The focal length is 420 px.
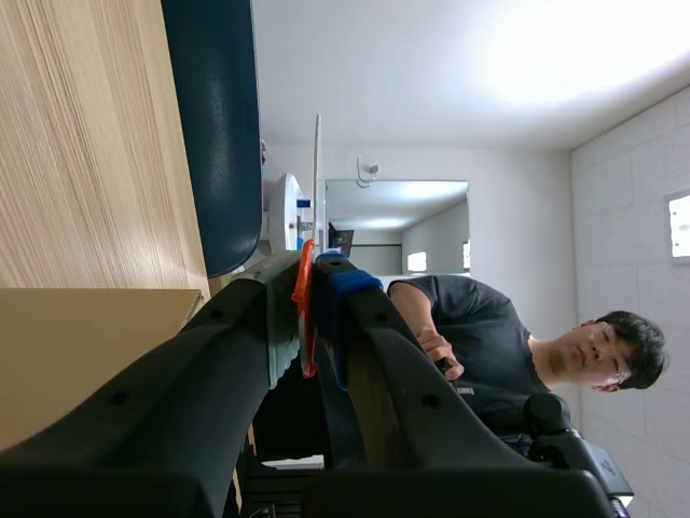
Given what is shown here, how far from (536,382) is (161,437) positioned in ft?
3.897

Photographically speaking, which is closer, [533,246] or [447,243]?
[533,246]

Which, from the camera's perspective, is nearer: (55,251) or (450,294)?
(55,251)

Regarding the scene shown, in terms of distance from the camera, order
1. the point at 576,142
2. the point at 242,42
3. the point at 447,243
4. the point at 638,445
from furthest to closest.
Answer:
the point at 447,243, the point at 576,142, the point at 638,445, the point at 242,42

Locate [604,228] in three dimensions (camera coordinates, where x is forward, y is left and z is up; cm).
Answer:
(248.0, -150.0, 16.8)

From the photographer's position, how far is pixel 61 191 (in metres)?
0.258

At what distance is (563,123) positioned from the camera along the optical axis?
2.379 metres

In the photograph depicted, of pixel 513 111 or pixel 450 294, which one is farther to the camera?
pixel 513 111

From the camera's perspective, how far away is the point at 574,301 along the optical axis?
2759 millimetres

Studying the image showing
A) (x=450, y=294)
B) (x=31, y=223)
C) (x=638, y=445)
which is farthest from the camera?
(x=638, y=445)

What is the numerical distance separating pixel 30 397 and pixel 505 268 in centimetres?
285.7

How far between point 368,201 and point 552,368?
7.173 feet

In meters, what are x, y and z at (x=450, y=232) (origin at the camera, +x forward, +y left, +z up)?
(3.032, -0.708, 0.172)

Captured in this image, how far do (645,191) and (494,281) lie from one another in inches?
38.52

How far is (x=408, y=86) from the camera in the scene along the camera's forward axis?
2003mm

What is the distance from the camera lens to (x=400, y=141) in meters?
2.714

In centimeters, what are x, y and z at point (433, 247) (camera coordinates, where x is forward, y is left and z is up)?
(330.2, -64.5, 6.9)

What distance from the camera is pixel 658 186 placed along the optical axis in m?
2.080

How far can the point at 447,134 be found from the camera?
2.570m

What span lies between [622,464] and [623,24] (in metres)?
2.251

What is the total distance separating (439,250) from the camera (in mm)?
3217

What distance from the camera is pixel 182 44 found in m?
0.475

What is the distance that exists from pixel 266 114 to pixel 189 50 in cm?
194.7
